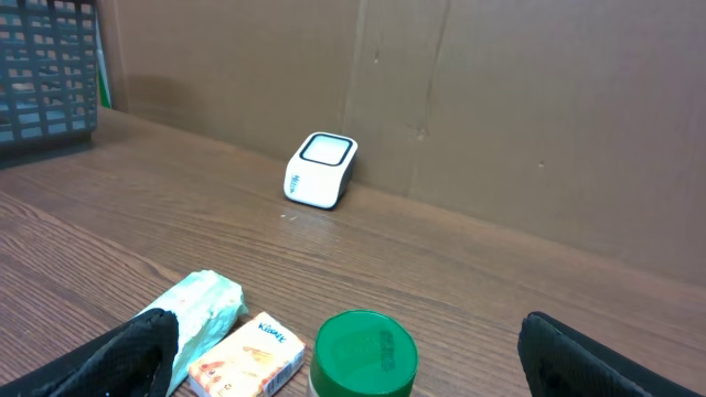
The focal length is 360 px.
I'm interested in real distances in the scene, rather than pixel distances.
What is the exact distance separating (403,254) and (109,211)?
39.6cm

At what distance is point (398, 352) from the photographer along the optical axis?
0.724ft

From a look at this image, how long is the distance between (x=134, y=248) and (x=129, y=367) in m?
0.391

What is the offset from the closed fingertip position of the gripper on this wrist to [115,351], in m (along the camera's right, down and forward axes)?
(-0.047, -0.004, -0.023)

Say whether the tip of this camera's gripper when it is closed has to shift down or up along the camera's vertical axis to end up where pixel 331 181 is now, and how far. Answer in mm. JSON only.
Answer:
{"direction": "up", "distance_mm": 59}

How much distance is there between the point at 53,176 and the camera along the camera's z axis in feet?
1.769

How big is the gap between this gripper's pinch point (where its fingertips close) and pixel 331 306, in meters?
0.285

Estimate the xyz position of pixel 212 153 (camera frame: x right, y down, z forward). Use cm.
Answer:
(-27.7, -8.7, 71.9)

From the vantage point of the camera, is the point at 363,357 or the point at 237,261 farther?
the point at 237,261

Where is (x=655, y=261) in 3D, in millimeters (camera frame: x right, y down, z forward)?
(451, 95, 521)

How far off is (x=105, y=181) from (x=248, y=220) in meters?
0.248

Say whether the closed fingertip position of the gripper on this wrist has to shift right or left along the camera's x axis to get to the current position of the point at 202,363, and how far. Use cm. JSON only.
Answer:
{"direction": "left", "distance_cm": 10.9}

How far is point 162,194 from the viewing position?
1.769 ft

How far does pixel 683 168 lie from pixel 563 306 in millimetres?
261

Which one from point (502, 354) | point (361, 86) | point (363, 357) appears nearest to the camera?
point (363, 357)

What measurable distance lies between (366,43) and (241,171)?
31.7 centimetres

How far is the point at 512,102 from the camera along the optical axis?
0.534 meters

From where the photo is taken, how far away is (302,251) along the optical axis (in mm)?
451

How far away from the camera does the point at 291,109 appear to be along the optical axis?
70.3cm

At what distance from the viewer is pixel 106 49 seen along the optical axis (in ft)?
2.879

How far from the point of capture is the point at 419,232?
0.538 meters

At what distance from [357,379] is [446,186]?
46.4cm

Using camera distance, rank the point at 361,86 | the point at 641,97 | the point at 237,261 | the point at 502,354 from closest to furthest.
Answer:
the point at 502,354, the point at 237,261, the point at 641,97, the point at 361,86

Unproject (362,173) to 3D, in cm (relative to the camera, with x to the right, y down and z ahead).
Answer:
(2.4, -4.5, 68.2)

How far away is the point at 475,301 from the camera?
40.6 cm

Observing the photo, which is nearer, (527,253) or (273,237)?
(273,237)

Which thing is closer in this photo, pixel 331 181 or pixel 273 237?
pixel 273 237
